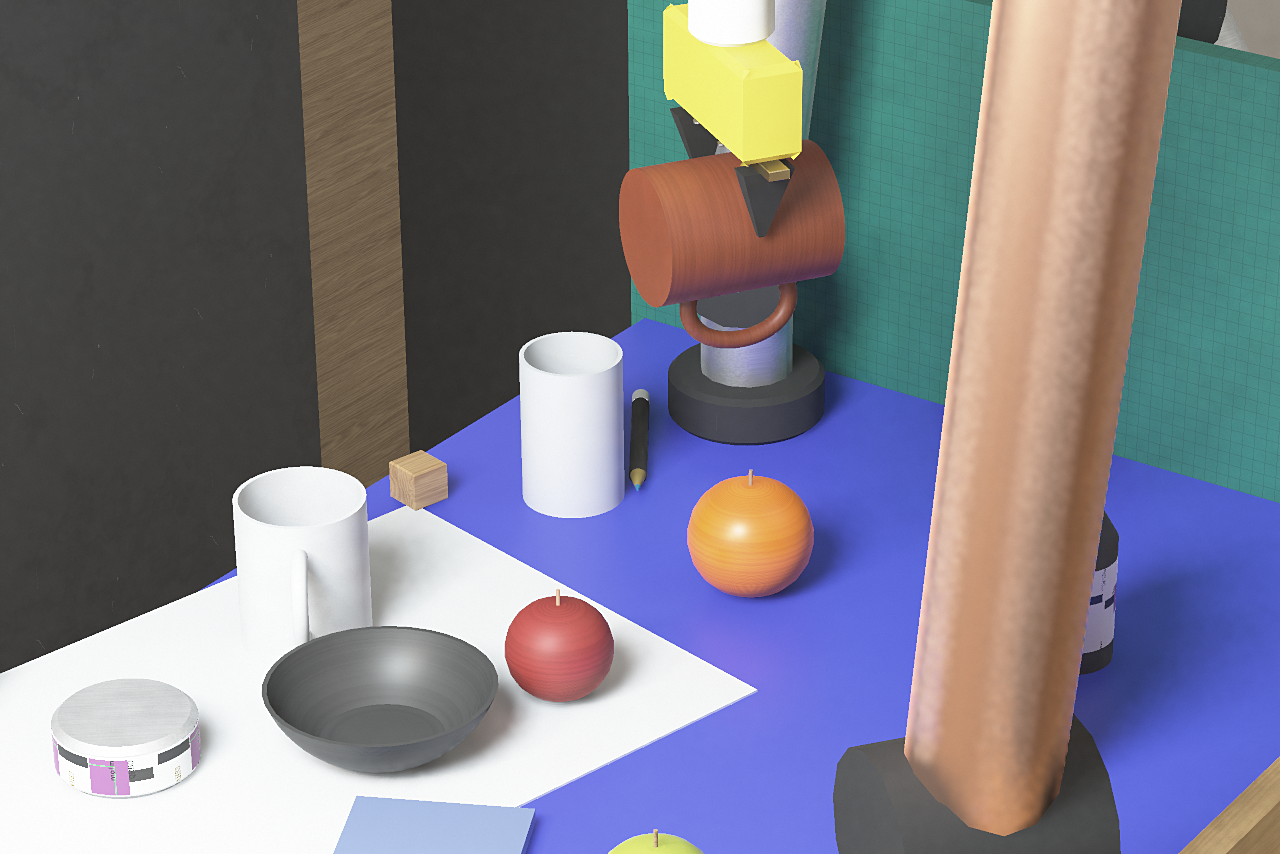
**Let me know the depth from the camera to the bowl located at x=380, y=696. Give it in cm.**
~227 centimeters

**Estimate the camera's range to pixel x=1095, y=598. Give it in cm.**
~228 centimeters

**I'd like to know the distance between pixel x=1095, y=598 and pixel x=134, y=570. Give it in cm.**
~89 centimeters

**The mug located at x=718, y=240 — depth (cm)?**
~208 centimeters

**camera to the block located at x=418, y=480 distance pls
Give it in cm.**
~249 centimeters

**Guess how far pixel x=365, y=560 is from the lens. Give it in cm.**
~232 centimeters

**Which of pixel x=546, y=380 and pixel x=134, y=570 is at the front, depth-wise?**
pixel x=546, y=380

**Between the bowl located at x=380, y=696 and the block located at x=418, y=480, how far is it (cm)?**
~25 centimeters

